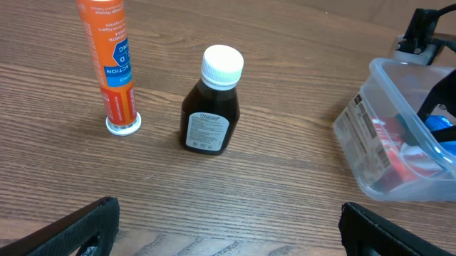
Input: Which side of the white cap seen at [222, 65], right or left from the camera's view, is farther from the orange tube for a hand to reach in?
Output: Right.
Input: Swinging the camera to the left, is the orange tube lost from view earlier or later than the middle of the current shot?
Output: Later.
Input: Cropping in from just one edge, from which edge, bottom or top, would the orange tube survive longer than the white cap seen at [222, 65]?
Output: Bottom.
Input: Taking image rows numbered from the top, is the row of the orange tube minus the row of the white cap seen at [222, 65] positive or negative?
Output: Negative.
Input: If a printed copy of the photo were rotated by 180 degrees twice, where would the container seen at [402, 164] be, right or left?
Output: Right.
